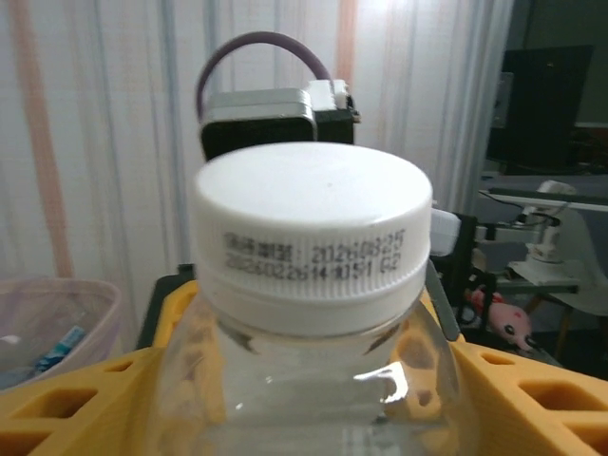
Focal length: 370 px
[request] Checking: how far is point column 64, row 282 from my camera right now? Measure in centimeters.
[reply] About 54.5cm
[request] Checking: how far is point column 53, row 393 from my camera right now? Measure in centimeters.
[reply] About 7.1cm
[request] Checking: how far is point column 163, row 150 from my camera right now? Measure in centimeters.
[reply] About 66.1cm
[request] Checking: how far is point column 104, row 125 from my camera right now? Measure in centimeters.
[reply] About 63.7cm
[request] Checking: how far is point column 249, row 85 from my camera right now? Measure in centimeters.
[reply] About 64.5cm
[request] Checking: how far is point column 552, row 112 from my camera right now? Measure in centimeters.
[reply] About 74.3cm
